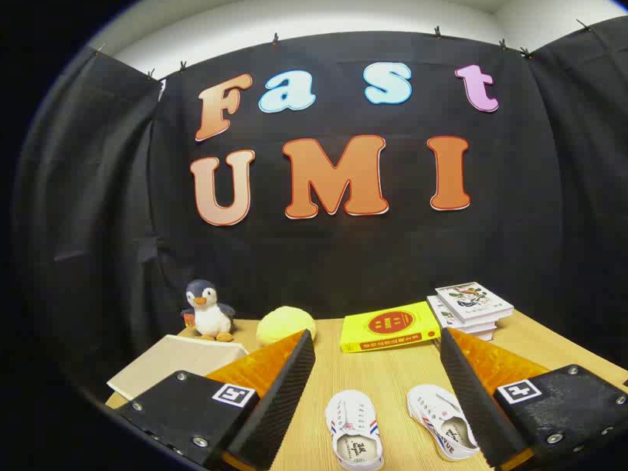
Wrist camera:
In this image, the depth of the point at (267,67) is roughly 86.1 cm.
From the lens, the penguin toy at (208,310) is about 70.0 cm away.
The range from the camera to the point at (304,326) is 63.1 cm.
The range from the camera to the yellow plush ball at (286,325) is 61.4 cm.
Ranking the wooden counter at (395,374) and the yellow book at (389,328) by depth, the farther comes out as the yellow book.
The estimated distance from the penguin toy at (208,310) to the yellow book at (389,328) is 52.9 cm.
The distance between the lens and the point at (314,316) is 93.9 cm.
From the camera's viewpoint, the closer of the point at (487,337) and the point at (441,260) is the point at (487,337).
